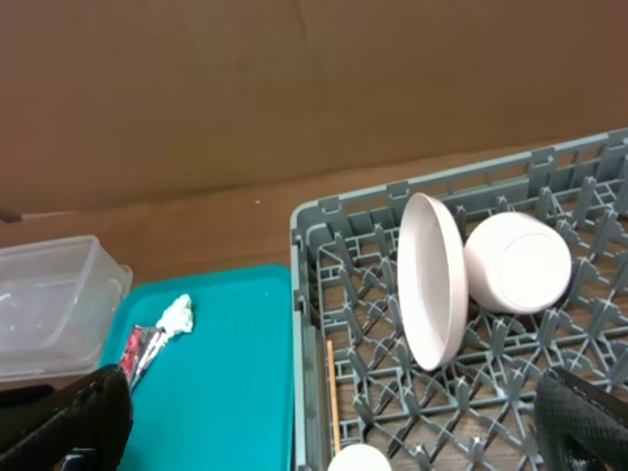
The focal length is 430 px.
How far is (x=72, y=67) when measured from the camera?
2.078 feet

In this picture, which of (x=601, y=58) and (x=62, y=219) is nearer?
(x=601, y=58)

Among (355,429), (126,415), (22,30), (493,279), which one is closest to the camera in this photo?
(126,415)

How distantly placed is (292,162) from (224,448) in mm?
457

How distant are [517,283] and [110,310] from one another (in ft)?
1.95

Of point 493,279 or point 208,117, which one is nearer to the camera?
point 493,279

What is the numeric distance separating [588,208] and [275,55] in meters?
0.46

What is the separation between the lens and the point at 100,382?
8.6 centimetres

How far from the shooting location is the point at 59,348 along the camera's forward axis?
22.85 inches

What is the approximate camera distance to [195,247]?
29.54 inches

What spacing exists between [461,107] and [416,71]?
0.319ft

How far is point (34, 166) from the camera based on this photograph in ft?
2.68

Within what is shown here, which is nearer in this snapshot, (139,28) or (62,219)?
(139,28)

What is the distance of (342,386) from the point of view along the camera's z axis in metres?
0.51

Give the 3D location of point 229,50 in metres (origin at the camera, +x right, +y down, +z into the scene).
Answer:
(-0.116, -0.256, 0.589)

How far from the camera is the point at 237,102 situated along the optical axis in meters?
0.66

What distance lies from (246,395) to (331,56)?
469mm

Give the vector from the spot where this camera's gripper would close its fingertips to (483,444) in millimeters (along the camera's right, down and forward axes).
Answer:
(165, 173, 318)

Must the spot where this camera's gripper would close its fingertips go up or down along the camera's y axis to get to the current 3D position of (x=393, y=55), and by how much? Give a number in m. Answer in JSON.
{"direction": "up", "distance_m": 0.282}

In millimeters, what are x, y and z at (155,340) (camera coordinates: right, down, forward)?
(-231, 154, 628)

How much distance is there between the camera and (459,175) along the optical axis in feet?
1.81

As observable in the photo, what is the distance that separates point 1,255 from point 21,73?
0.30m

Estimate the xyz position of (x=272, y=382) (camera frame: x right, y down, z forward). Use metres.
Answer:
(-0.052, 0.190, 0.552)

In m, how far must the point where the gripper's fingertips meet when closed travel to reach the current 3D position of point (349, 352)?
0.37

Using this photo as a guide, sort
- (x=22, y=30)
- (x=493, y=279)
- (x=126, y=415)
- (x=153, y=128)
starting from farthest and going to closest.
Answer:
1. (x=153, y=128)
2. (x=22, y=30)
3. (x=493, y=279)
4. (x=126, y=415)

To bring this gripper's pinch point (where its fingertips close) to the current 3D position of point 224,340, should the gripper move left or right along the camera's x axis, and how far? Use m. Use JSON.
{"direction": "left", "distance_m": 0.131}

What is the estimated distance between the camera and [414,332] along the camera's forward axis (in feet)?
1.60
